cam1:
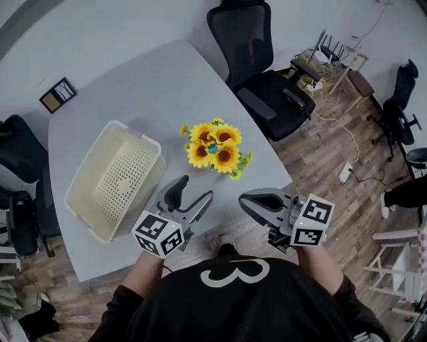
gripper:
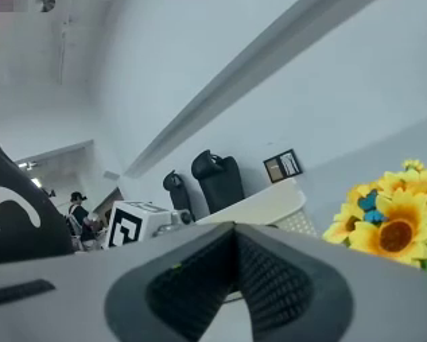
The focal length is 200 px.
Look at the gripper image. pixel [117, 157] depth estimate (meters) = 2.65
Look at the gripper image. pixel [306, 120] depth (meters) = 0.95
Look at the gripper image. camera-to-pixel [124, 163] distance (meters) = 2.52
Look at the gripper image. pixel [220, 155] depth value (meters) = 1.50
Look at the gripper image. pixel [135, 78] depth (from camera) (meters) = 1.68
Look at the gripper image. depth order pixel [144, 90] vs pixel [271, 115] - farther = pixel [144, 90]
